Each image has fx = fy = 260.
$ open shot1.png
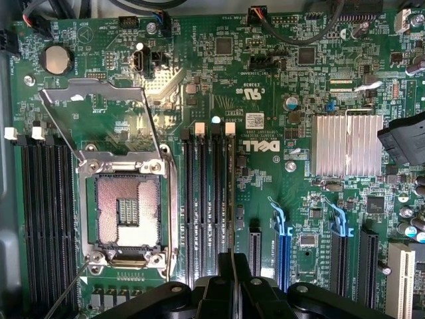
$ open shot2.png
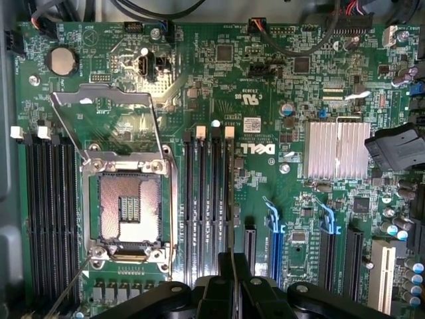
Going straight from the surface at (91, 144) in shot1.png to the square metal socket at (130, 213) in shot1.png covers 0.06 m.
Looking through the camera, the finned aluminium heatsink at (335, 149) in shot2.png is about 0.19 m away.
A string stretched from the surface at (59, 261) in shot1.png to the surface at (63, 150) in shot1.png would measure 0.09 m.
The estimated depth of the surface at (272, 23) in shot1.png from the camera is 0.18 m.
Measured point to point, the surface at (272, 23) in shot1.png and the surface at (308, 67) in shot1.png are 0.04 m apart.
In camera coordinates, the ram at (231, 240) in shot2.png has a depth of 0.21 m.
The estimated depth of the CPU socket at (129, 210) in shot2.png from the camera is 0.21 m.
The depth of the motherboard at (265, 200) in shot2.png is 0.21 m.
